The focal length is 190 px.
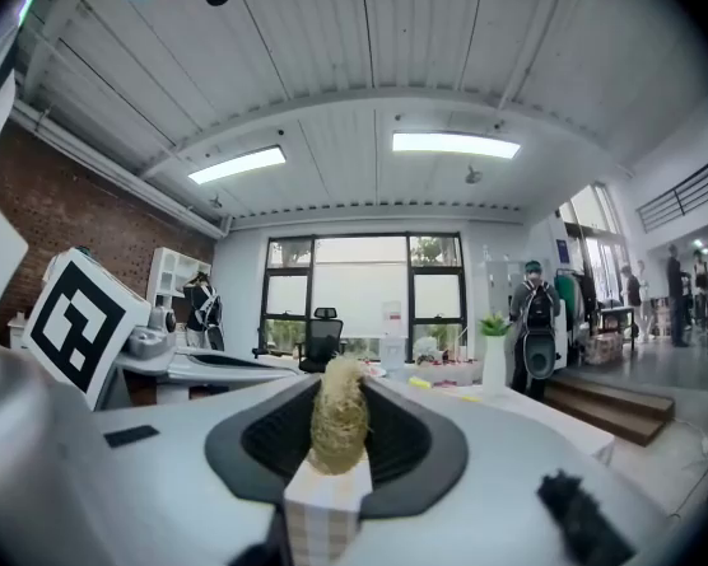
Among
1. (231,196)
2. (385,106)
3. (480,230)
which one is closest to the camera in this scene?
(385,106)

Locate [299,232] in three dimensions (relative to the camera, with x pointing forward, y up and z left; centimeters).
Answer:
(324.8, 90.4, 95.2)

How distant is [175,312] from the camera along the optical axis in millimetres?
2174

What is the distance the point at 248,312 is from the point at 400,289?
100.80 inches

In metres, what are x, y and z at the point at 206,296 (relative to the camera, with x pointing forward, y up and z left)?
(2.119, -0.186, 1.919)

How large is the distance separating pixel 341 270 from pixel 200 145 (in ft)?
8.479

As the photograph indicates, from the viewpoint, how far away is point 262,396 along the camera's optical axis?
0.066 metres

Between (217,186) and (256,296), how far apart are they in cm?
187.1

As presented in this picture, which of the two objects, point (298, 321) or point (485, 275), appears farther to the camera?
point (298, 321)

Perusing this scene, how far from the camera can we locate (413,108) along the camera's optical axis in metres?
1.236

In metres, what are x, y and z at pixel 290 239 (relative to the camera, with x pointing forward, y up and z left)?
(3.414, 0.810, 1.171)

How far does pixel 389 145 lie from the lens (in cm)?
184.0

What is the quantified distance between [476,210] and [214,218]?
187.63 inches

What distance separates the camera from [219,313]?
2296 mm

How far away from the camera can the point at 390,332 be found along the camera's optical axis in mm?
2487

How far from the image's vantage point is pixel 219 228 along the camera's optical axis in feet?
10.263

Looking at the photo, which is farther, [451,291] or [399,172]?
[451,291]

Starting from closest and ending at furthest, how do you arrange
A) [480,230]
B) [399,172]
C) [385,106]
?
[385,106], [399,172], [480,230]

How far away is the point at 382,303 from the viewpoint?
8.426 ft

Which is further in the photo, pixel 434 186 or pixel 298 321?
pixel 298 321

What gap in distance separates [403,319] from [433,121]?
8.629 ft

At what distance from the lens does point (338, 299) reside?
10.306 feet

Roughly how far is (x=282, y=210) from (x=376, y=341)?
8.926ft
